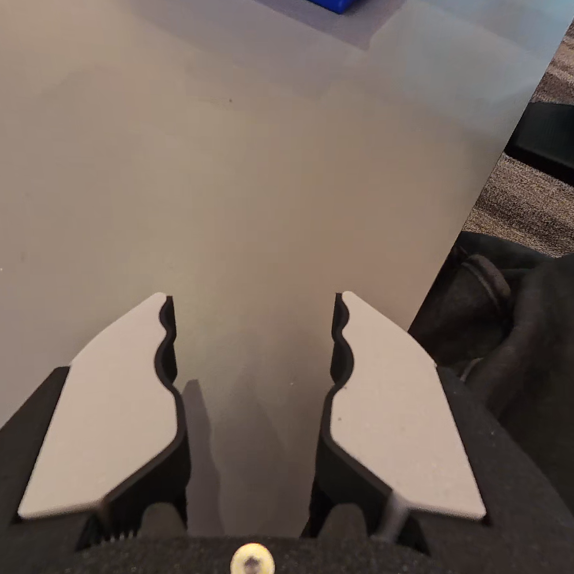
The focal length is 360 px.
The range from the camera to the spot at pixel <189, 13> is 32 centimetres.
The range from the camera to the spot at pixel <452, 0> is 39 centimetres.
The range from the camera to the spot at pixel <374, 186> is 25 centimetres.
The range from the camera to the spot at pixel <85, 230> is 20 centimetres.
